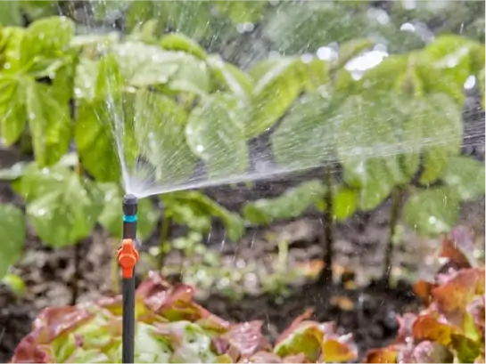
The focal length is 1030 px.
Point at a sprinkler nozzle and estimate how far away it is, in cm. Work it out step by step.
Position in the image: (130, 216)
Opposite edges: (129, 238), (130, 195)
Apparent size = √((130 − 129)² + (238 − 195)²) = 43 px
Physical size ≈ 3.2 cm
Depth = focal length × physical size / apparent size = 1030 × 3.2 / 43 = 76.7 cm
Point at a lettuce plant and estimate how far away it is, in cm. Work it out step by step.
Position in the image: (173, 334)
Opposite edges: (31, 331), (352, 342)
Apparent size = √((352 − 31)² + (342 − 331)²) = 321 px
Physical size ≈ 29.8 cm
Depth = focal length × physical size / apparent size = 1030 × 29.8 / 321 = 95.6 cm
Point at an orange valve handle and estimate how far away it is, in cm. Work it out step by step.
Position in the image: (127, 258)
Opposite edges: (127, 238), (127, 278)
Apparent size = 278 − 238 = 40 px
Physical size ≈ 3.0 cm
Depth = focal length × physical size / apparent size = 1030 × 3.0 / 40 = 77.2 cm
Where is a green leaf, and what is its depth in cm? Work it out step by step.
Position in the image: (105, 124)
Opposite edges: (102, 181), (111, 55)
Apparent size = √((111 − 102)² + (181 − 55)²) = 126 px
Physical size ≈ 14.2 cm
Depth = focal length × physical size / apparent size = 1030 × 14.2 / 126 = 116.1 cm
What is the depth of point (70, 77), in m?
1.141
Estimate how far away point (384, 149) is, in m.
1.171
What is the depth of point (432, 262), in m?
1.603
